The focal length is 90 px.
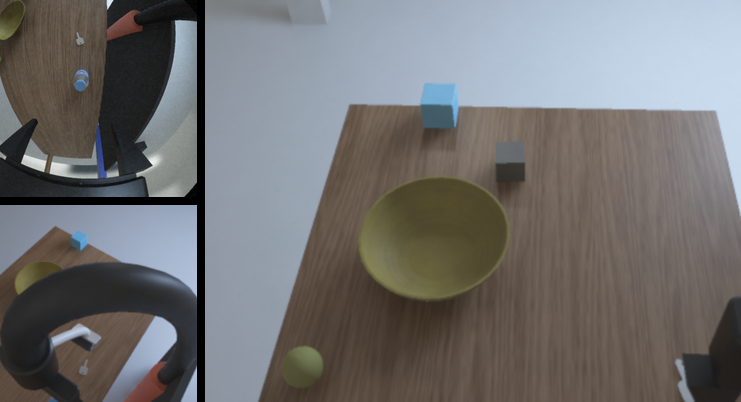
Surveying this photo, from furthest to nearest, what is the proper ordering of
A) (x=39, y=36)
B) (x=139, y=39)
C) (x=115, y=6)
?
(x=115, y=6), (x=139, y=39), (x=39, y=36)

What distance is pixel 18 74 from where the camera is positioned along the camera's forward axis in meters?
0.258

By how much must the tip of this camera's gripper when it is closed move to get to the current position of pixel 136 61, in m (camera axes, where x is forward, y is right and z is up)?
(0.207, 0.196, 0.186)

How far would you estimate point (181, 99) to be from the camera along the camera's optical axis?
161.1 cm

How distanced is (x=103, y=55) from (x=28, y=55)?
29.6 cm

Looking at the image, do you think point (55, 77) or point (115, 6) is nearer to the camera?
point (55, 77)

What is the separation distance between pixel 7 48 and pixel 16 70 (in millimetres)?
123

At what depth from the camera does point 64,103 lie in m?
0.375

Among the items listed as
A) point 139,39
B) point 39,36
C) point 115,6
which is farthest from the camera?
point 115,6

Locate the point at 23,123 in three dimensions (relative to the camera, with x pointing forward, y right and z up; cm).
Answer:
(42.1, -51.8, -18.3)

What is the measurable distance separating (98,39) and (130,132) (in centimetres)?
40.0

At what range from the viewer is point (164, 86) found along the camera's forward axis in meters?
0.195

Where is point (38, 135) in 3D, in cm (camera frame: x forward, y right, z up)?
(49.5, -44.3, -28.2)

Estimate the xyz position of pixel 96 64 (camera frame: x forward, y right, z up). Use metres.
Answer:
(0.303, -0.004, 0.124)

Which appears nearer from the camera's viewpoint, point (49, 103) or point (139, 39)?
point (139, 39)

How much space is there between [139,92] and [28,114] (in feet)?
1.924

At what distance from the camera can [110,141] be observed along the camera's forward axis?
65.0 cm

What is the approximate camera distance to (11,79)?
0.258 metres

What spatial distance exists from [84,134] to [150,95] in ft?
1.452

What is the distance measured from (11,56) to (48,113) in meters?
0.344

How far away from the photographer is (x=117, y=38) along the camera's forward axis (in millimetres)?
475

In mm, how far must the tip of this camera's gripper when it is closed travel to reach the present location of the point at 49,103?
319

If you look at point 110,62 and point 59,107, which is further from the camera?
point 110,62

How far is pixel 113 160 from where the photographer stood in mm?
509

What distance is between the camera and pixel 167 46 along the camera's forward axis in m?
0.147

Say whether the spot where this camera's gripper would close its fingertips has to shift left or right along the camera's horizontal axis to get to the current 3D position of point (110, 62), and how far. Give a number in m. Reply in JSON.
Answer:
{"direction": "right", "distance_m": 0.142}
